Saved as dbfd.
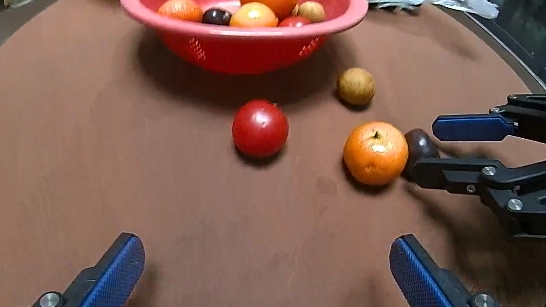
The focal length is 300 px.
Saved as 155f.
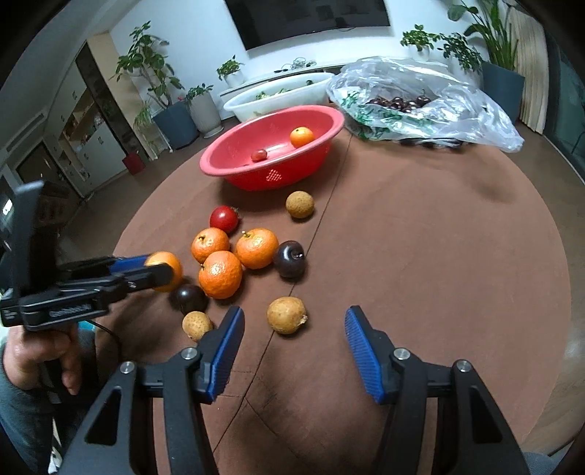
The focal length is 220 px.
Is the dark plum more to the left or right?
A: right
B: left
B

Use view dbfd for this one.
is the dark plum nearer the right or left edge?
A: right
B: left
A

